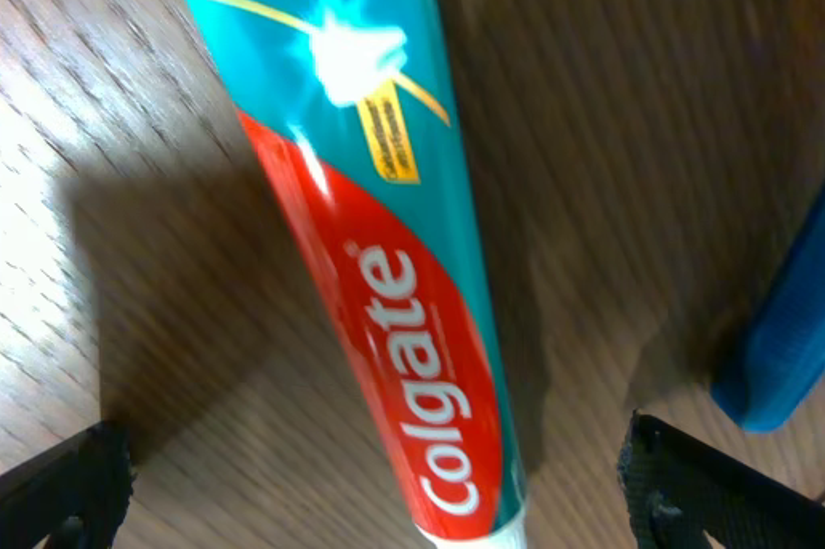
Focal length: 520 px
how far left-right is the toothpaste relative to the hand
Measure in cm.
left by 0.3
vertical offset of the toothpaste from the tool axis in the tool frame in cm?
up by 6.8
